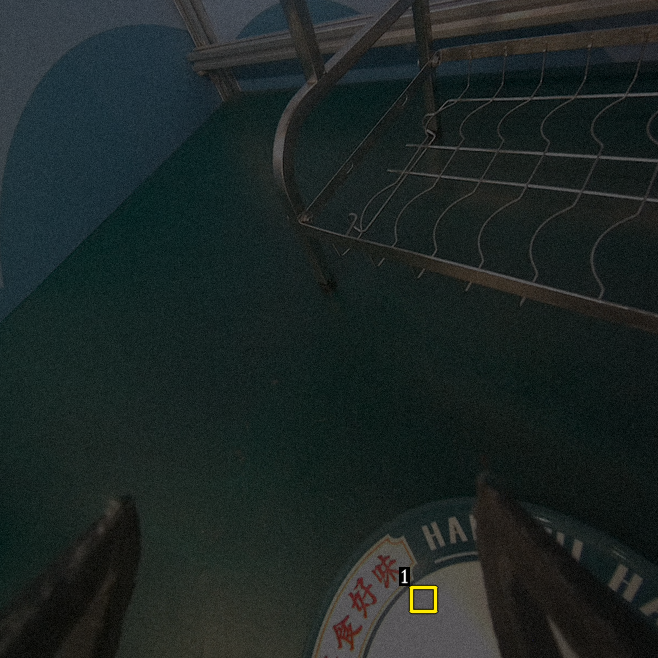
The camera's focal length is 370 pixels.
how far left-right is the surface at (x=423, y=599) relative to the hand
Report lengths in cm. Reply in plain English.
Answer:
Should be 7 centimeters right.
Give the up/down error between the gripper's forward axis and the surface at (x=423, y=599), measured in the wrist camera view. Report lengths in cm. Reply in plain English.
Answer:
Estimate: 14 centimeters down.
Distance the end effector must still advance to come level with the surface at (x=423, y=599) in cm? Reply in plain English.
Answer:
Around 5 centimeters forward.
